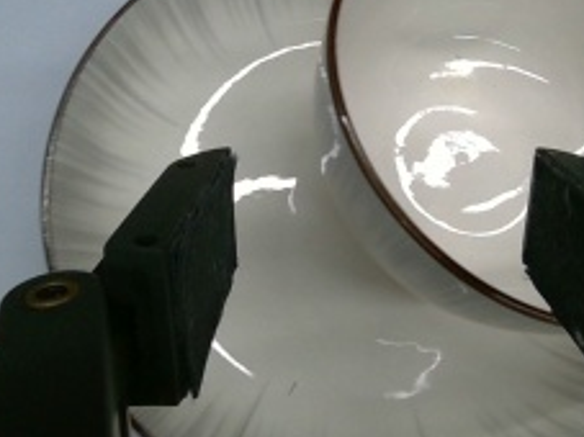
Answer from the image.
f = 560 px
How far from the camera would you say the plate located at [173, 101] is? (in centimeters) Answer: about 17.9 centimeters
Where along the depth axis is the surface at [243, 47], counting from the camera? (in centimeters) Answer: about 18.9 centimeters
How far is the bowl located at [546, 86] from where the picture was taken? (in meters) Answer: about 0.171 meters
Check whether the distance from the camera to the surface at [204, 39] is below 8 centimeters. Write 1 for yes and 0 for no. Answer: 0
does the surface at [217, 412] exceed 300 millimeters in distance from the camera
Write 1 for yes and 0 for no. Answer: 0
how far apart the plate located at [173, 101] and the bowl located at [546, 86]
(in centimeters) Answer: about 11.9 centimeters
